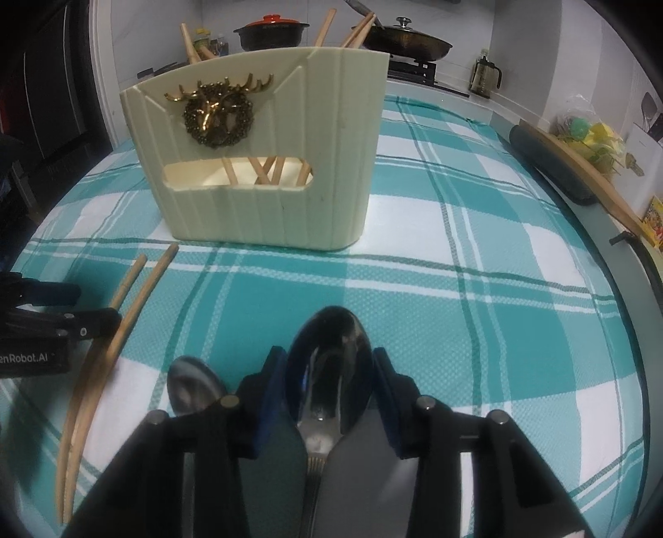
By my estimate, the holder at (269,145) is 109mm from the camera.
The camera is separated from the small spoon at (191,385) by 90mm.
The distance from the camera to the large spoon at (332,343) is 99mm.
From where the picture was taken, point (492,169) is about 281mm away.
